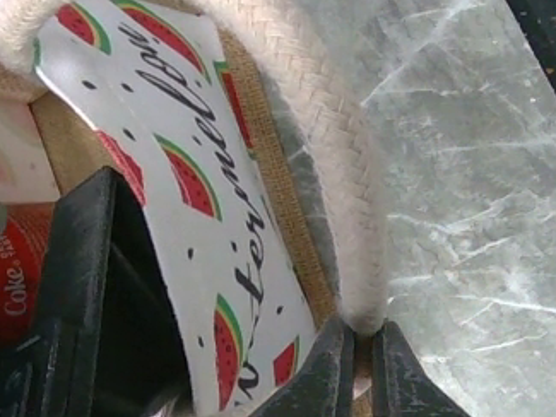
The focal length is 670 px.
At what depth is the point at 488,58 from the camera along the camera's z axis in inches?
10.80

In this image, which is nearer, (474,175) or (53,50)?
(53,50)

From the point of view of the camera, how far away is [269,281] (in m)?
0.227

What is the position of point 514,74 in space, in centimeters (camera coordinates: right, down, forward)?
(9.7, -5.6, 27.0)

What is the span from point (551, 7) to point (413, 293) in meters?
0.137

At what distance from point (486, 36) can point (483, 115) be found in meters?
0.032

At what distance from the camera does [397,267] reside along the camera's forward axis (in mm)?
293

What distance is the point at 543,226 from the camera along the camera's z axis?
265 mm

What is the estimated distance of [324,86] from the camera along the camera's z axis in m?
0.097

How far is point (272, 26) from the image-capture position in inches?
3.88

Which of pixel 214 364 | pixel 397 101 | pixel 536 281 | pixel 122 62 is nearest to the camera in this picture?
pixel 214 364

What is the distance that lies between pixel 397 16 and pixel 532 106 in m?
0.071

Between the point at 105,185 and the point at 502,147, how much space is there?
16.3cm

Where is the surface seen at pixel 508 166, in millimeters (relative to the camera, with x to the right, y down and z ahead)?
(96, -18, 271)

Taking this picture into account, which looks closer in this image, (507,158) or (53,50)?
(53,50)

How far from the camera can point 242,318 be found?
20.1 centimetres

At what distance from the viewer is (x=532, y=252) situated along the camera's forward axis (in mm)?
267

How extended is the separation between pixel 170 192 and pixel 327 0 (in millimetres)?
158

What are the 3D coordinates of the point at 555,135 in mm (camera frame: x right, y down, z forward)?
(113, -30, 262)

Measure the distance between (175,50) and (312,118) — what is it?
178mm

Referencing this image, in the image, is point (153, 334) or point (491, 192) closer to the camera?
point (153, 334)

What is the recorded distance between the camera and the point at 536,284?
10.48 inches

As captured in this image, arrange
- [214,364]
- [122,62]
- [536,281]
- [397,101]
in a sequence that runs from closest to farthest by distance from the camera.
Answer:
[214,364] → [122,62] → [536,281] → [397,101]
